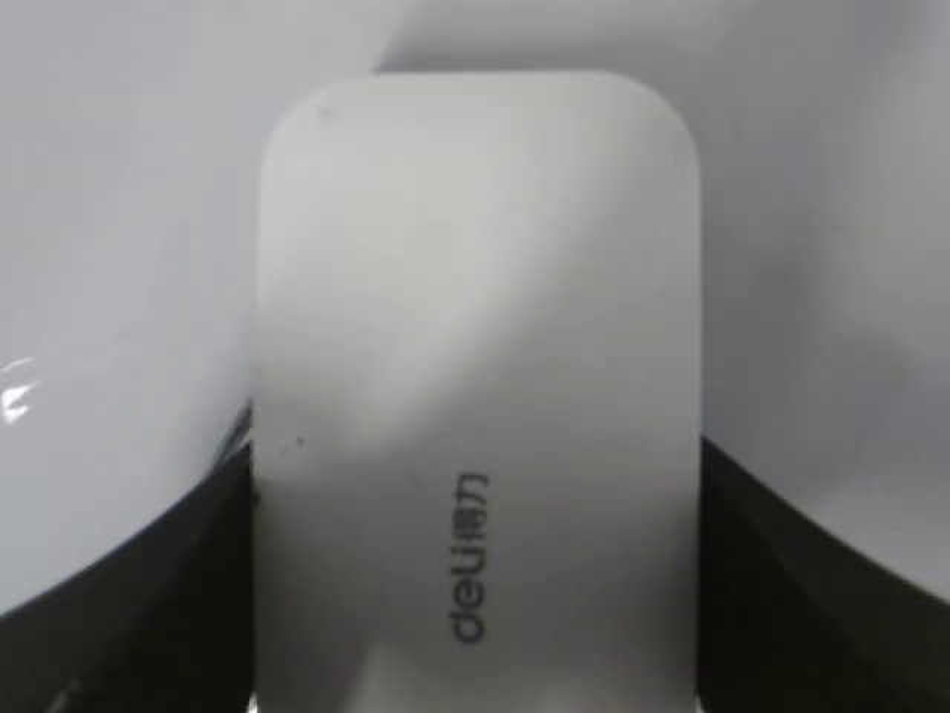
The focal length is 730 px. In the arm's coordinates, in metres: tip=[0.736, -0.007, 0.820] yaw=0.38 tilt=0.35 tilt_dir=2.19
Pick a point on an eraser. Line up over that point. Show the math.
Eraser: pixel (475, 373)
Going straight down, the gripper lands at: (471, 482)
Error right in the picture ≈ 0.002 m
Error up in the picture ≈ 0.022 m
Picture right, in the arm's axes = (cos(yaw), sin(yaw)) = (cos(0.38), sin(0.38)) = (0.929, 0.371)
Picture up, in the arm's axes = (-sin(yaw), cos(yaw)) = (-0.371, 0.929)
Move = error right × picture right + error up × picture up = 0.002 × (0.929, 0.371) + 0.022 × (-0.371, 0.929) = (-0.006, 0.021) m
Target = tip + move = (0.736, -0.007) + (-0.006, 0.021) = (0.730, 0.014) m
Distance to move = √((-0.006)² + 0.021²) = 0.022 m
Lined up before moving (within 0.02 m)? 0.022 ≥ 0.02, so no
